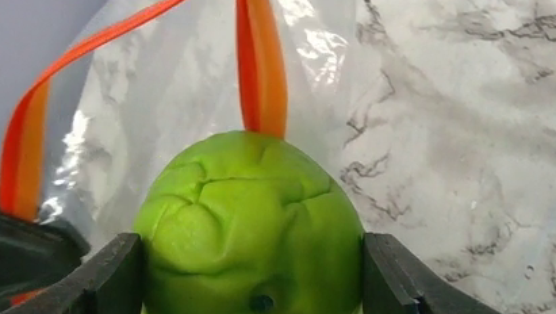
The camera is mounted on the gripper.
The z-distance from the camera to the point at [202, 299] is 12.8 cm.
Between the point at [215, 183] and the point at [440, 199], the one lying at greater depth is the point at [440, 199].
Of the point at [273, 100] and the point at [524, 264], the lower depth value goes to the point at [273, 100].
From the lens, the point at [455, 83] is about 29.5 cm away.
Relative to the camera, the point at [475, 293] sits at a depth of 27.3 cm.
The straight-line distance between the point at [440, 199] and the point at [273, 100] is 16.1 cm.
